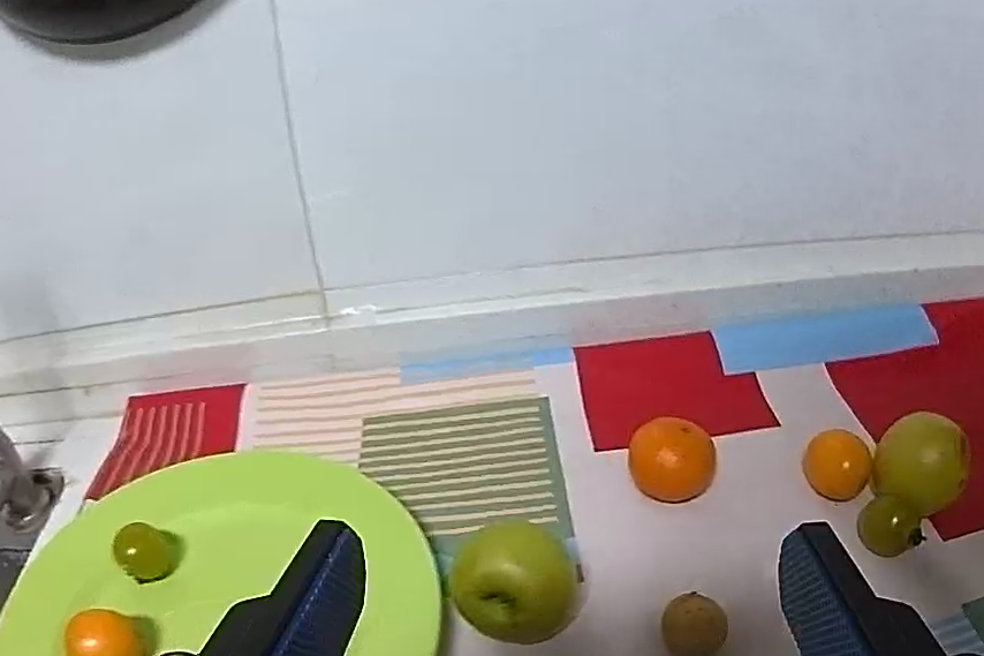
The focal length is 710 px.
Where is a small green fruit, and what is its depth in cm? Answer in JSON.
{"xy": [892, 525], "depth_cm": 28.5}
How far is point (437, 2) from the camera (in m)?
0.337
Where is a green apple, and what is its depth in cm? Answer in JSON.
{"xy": [517, 582], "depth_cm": 24.9}
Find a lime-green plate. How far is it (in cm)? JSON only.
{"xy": [398, 589], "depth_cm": 27.2}
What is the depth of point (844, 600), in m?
0.090
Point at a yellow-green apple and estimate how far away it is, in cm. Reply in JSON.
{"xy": [923, 461], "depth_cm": 29.3}
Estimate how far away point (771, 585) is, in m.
0.286
